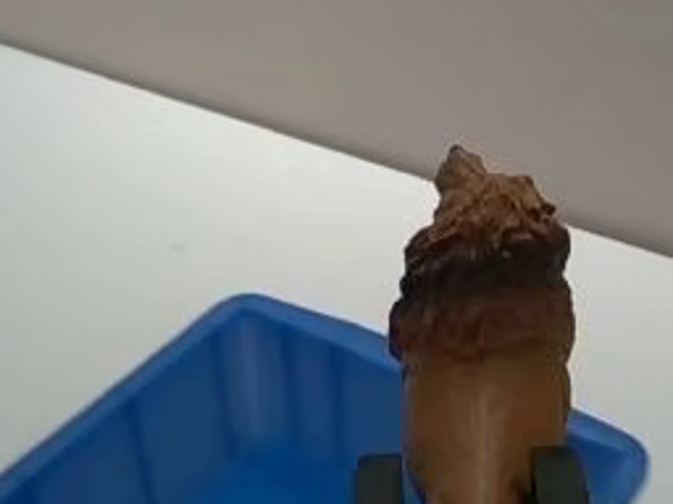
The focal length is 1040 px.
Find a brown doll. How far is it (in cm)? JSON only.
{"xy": [482, 350], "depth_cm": 17.5}
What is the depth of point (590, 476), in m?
0.353
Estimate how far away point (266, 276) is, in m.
0.549
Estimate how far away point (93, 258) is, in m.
0.559
